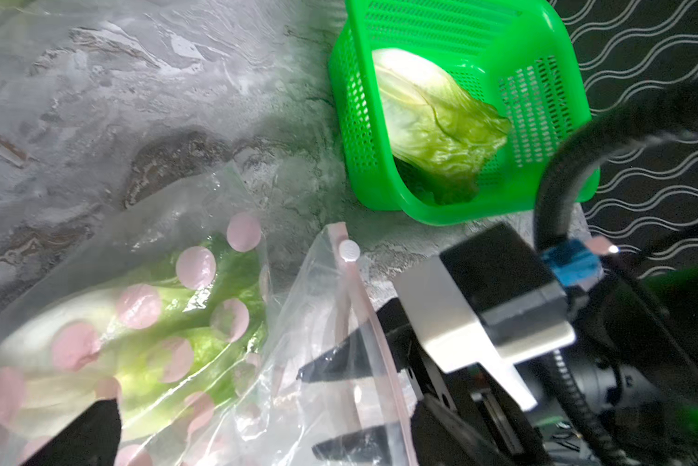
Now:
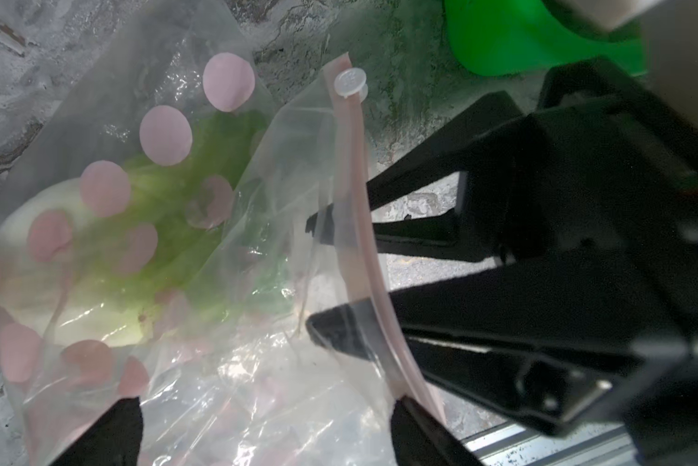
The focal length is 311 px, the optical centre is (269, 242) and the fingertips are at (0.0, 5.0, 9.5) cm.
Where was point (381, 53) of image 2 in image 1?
[311, 190]
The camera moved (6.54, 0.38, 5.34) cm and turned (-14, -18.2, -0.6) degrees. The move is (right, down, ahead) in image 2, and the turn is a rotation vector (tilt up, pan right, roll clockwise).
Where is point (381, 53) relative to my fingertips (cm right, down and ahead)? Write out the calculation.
Match in image 1: (311, 190)
Lens distortion: small
Corrected for the turn = (311, 190) rotated by (14, 18.2, 0.6) degrees = (430, 97)
Shift in x = 430 - 381 = 49 px
Pixels from centre = 430 - 269 = 161 px
Depth = (focal length * move right - pixels from centre * move ahead) / shift = (311 * 6.54 - 161 * 5.34) / 49 = (2033.94 - 859.74) / 49 = 1174.2 / 49 = 24.0 cm
Right of the camera ~ 8.7 cm
Down from the camera ~ -13.7 cm
From the fingertips = (right, down, depth) - fingertips = (8.7, -13.7, 24.0) - (0.0, 5.0, 9.5) = (8.7, -18.7, 14.5) cm
Is that point where the fingertips would close? no
